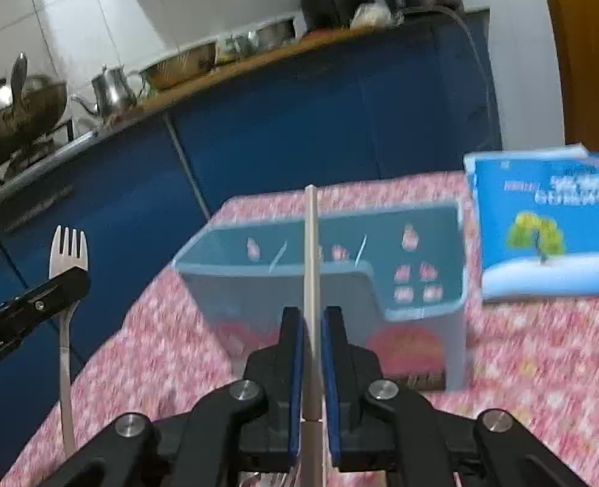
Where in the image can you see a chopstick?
(312, 264)

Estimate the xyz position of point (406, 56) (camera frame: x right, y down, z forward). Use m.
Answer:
(0.296, -0.518, 0.916)

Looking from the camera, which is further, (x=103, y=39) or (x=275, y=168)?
(x=103, y=39)

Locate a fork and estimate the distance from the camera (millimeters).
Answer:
(67,255), 199 millimeters

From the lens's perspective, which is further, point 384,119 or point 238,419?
point 384,119

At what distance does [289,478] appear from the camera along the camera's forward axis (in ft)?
0.648

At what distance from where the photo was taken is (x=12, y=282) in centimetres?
51.4

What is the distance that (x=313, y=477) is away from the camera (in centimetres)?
8.5

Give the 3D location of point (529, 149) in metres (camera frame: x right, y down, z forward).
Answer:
(0.936, -0.371, 1.278)

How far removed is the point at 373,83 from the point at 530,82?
758 millimetres

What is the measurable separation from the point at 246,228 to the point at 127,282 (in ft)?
1.559

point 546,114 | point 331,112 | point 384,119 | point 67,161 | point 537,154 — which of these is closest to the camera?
point 537,154

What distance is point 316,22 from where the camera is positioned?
1066 mm

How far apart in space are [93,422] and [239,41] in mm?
1058

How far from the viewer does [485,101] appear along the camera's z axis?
47.62 inches

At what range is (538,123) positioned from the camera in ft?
3.902

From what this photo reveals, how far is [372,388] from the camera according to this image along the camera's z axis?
0.081 m

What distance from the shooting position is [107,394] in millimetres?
309

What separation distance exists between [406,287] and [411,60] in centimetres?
90.4
